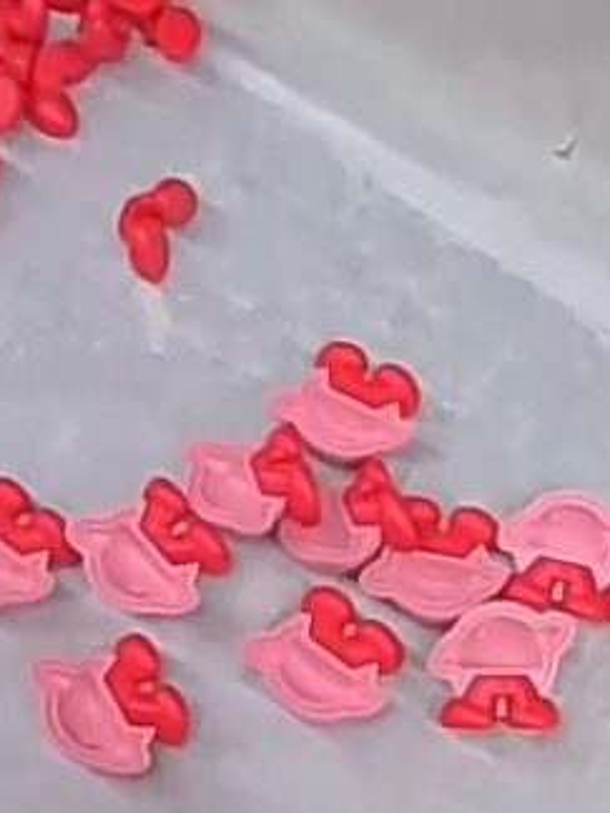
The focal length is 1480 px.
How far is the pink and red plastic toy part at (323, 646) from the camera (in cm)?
39.6
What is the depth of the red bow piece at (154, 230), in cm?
43.5
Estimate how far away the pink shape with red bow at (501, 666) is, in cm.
39.7
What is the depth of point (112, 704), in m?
0.382
